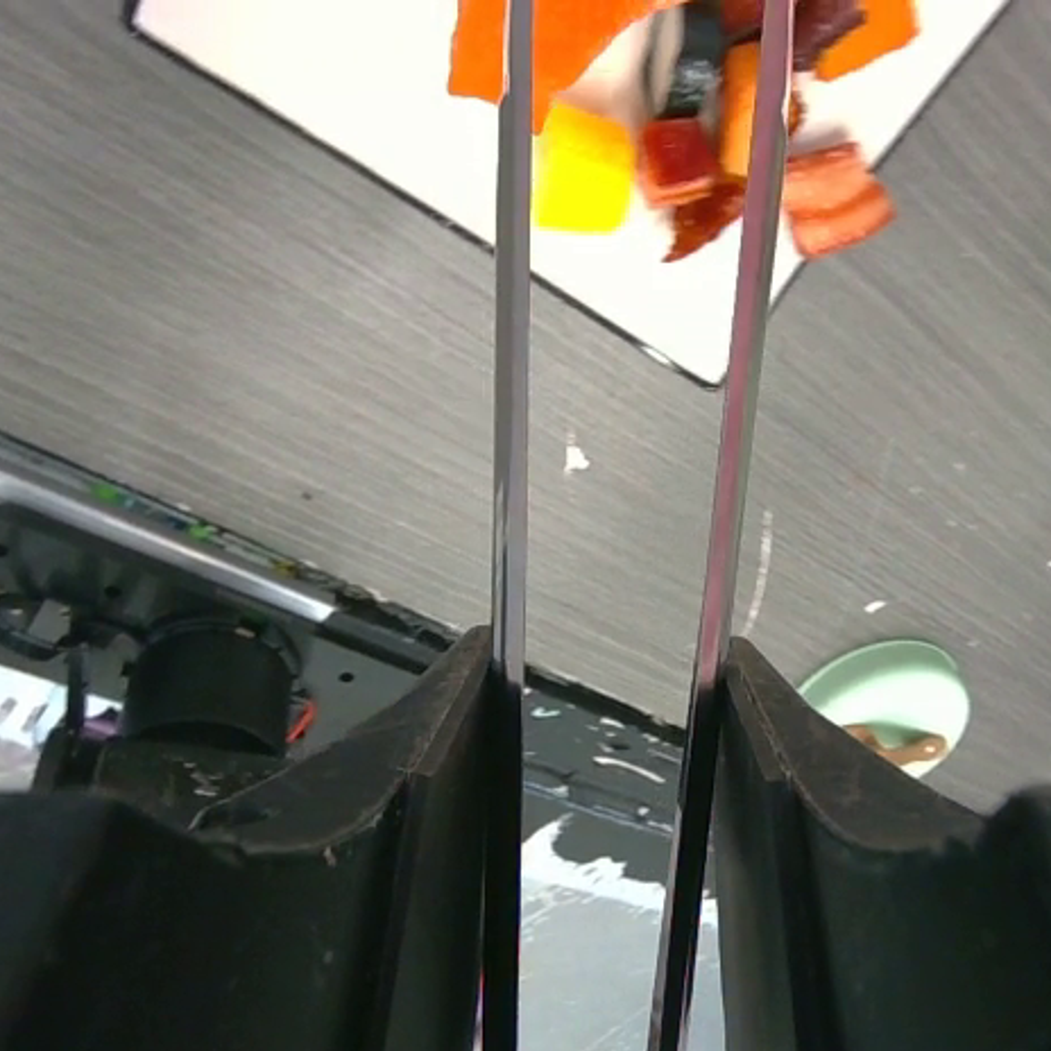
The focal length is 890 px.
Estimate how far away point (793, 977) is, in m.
0.072
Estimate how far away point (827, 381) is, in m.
0.370
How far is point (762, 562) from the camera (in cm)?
42.2
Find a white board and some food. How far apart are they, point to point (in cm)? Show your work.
White board: at (352, 69), depth ≈ 24.8 cm
Food: at (583, 148), depth ≈ 25.5 cm
Difference in the image plane ≈ 6.8 cm
Depth difference = 25.5 − 24.8 = 0.7 cm
Distance = √(difference in the image plane² + depth difference²) = √(6.8² + 0.7²) = 6.8 cm
